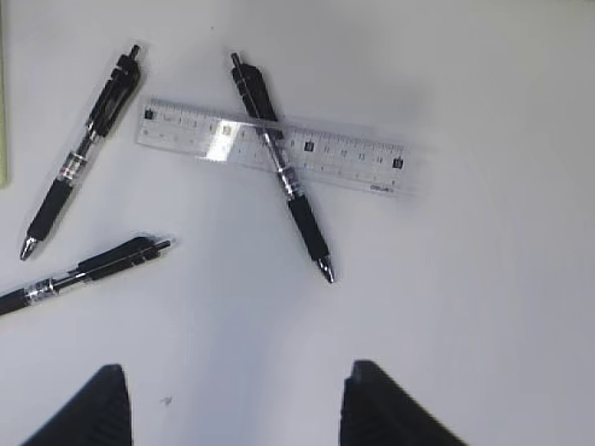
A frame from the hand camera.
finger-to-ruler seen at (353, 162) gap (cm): 23.8
